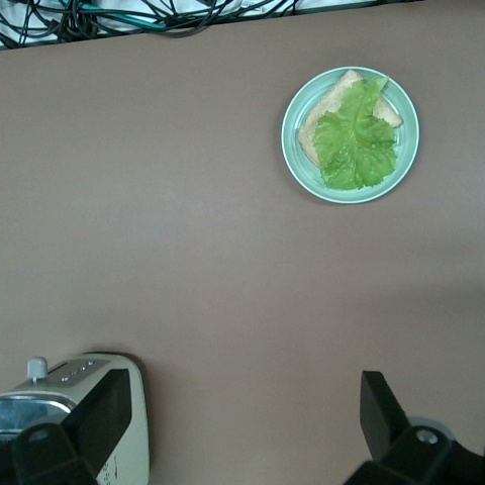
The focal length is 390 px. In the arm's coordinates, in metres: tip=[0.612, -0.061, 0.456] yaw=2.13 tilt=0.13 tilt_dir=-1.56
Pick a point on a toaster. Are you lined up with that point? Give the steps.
Toaster: at (52, 393)
Where the gripper would land: (297, 280)
Gap right in the image ≈ -0.304 m
Gap up in the image ≈ -0.125 m
Image right, in the arm's axes = (cos(yaw), sin(yaw)) = (cos(2.13), sin(2.13)) = (-0.531, 0.848)
Image up, in the arm's axes = (-sin(yaw), cos(yaw)) = (-0.848, -0.531)
Move = gap right · image right + gap up · image up = -0.304 · (-0.531, 0.848) + (-0.125) · (-0.848, -0.531) = (0.267, -0.191) m
Goal = tip + move = (0.612, -0.061) + (0.267, -0.191) = (0.879, -0.252) m
Length of the move = √(0.267² + (-0.191)²) = 0.328 m
Lined up (within 0.02 m)? 0.328 ≥ 0.02, so no
